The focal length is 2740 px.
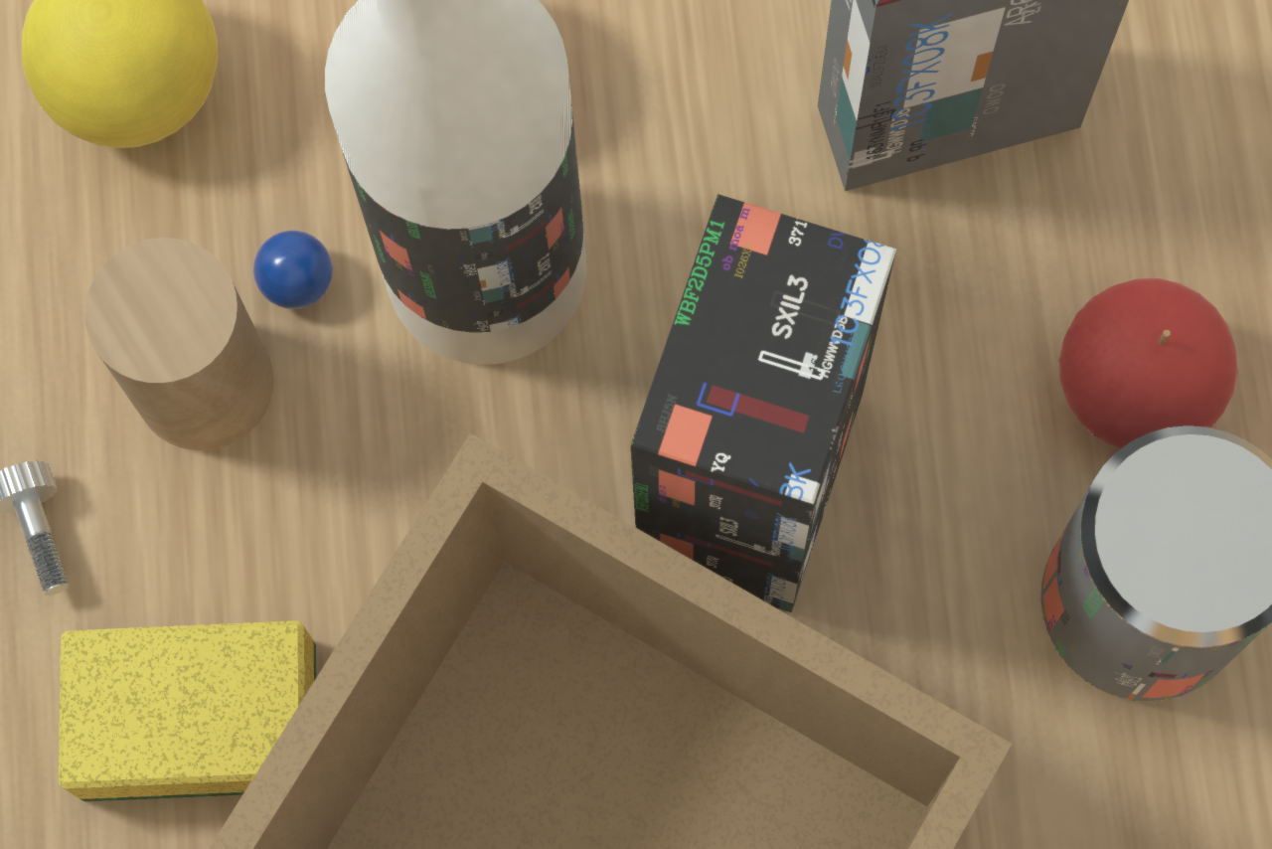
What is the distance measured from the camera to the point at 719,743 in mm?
979

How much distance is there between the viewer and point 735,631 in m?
0.88

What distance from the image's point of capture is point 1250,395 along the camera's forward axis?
1.01 metres

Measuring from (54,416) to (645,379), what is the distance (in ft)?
0.72

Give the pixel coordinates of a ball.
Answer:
(119, 66)

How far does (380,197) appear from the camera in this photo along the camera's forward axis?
34.29 inches

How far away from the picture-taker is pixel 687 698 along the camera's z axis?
38.72 inches

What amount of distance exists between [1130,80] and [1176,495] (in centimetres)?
22.1

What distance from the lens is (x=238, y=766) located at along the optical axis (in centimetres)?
94.6

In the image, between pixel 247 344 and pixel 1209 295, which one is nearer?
pixel 247 344

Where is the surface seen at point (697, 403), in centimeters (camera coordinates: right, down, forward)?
(1.9, -0.7, 84.4)

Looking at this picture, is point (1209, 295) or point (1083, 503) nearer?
point (1083, 503)

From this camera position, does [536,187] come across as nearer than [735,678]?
Yes

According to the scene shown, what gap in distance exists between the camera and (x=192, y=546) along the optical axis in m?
1.00

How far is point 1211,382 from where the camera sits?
96.3 cm

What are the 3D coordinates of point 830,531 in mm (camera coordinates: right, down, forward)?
(71, 39, 1002)

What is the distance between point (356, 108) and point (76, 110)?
20.2cm

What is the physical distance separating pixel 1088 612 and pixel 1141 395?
90 mm
